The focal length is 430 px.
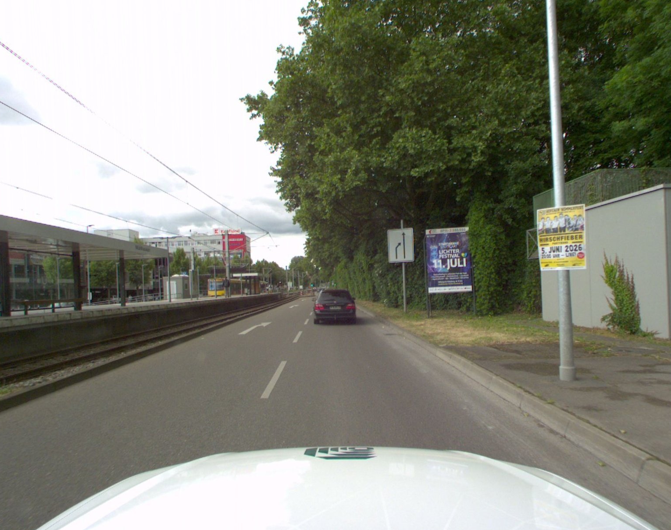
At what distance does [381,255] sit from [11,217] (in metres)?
21.0

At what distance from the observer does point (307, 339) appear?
1218 centimetres

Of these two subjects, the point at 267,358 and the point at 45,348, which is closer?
the point at 267,358

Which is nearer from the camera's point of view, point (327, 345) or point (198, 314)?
point (327, 345)

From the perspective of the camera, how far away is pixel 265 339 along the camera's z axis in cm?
1259

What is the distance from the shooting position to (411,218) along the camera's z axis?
2258 centimetres

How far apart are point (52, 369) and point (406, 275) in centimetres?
1752

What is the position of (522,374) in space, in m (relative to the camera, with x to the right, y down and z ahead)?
(2.69, 1.56, 6.06)

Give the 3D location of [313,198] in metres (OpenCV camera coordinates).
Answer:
(-1.15, -3.33, 22.07)

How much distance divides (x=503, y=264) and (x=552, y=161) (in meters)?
12.2

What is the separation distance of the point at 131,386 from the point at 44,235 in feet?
29.2

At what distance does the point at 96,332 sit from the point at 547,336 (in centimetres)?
1512

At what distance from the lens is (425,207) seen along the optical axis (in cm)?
2235

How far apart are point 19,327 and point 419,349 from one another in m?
10.5

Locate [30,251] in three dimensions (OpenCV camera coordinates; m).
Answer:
(-10.78, -0.45, 15.01)

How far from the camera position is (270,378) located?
7099mm

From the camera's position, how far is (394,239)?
21.3 meters

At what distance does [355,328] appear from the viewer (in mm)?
15328

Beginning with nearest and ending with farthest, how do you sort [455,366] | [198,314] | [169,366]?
[455,366], [169,366], [198,314]

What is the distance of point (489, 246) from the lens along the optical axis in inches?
683

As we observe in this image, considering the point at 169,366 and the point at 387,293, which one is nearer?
the point at 169,366

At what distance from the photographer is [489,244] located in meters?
17.3

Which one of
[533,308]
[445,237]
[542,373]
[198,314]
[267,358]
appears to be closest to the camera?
[542,373]
